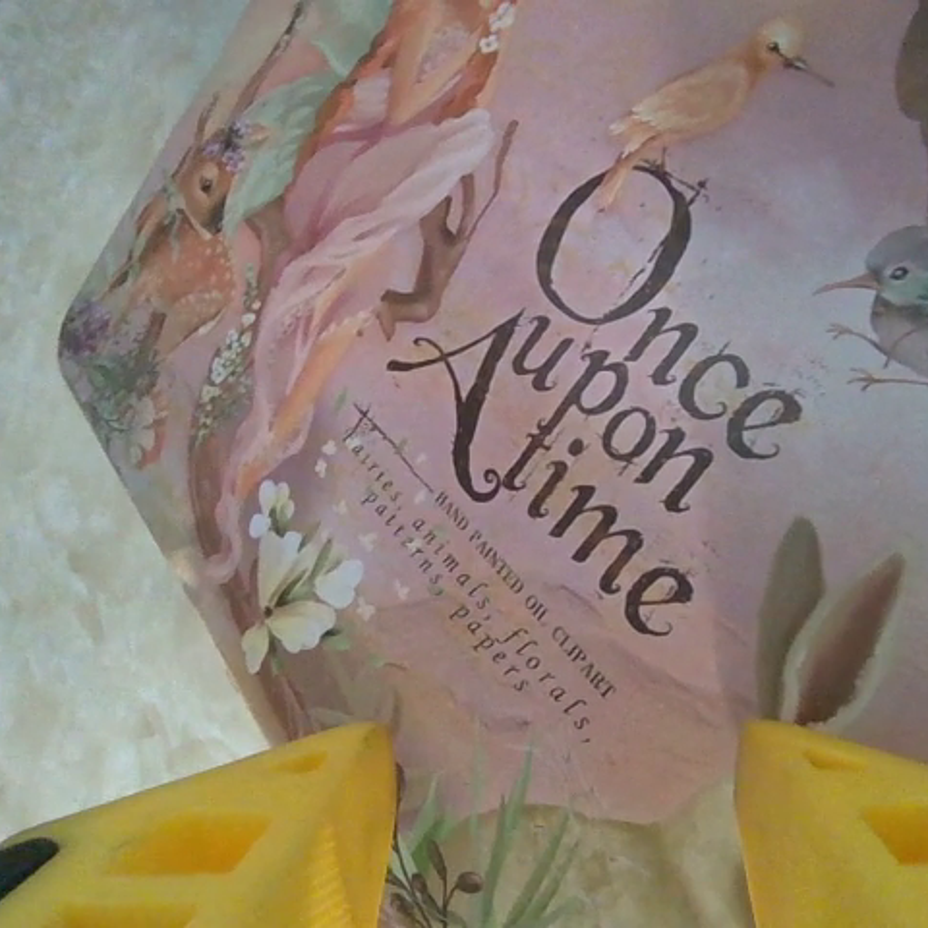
TCP correction for the pink tin box at (718,348): 22mm right / 41mm up
remaining stroke from fingertips to the pink tin box at (718,348): 37mm
